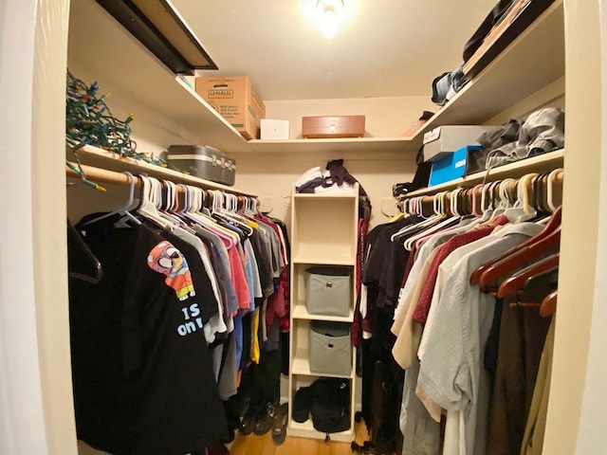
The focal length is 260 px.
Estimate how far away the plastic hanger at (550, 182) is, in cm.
58.4
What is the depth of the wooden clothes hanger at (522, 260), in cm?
56.5
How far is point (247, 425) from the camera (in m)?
1.714
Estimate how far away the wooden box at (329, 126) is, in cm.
158.2
